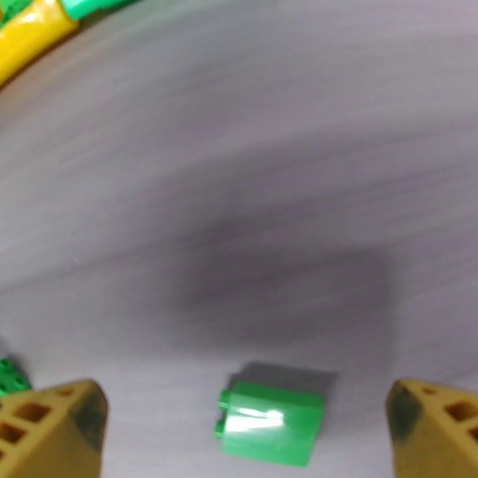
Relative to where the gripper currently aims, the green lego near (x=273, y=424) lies 0.7 cm to the right and 3.1 cm down.
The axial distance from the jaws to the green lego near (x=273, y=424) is 1.0 cm.
